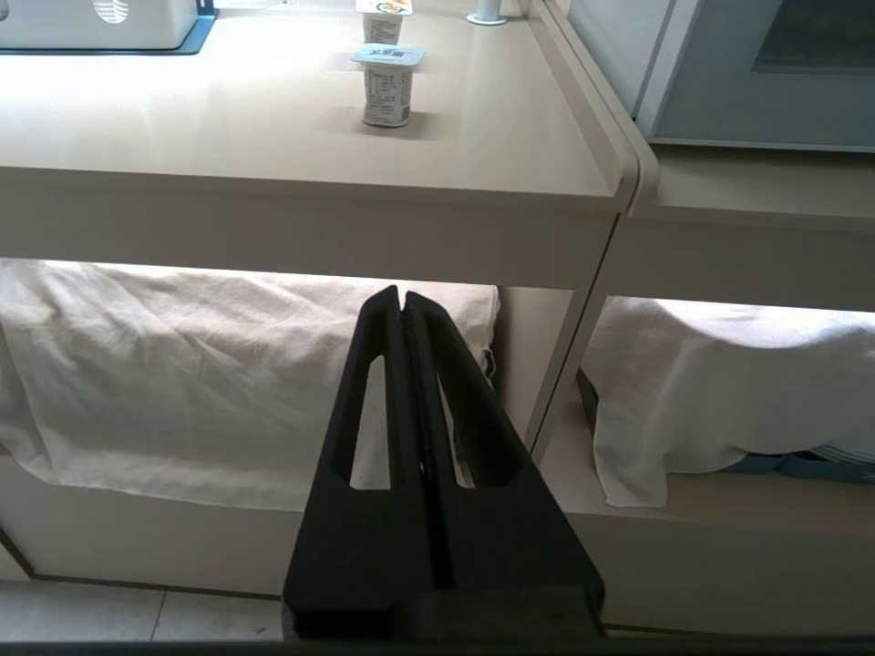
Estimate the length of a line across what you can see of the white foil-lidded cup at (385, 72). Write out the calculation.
Actual span ≈ 7.3 cm
Edge pixels: (380, 126), (389, 44)
Apparent span = sqrt((389 - 380)^2 + (126 - 44)^2) = 82 px
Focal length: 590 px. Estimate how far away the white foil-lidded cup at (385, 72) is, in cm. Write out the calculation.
Depth = focal length * actual span / apparent span = 590 * 7.3 / 82 = 52.5 cm
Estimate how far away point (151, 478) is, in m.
0.849
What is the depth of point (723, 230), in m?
0.486
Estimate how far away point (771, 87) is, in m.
0.484
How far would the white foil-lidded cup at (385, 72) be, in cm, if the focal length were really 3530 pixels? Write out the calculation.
Depth = focal length * actual span / apparent span = 3530 * 7.3 / 82 = 314.3 cm
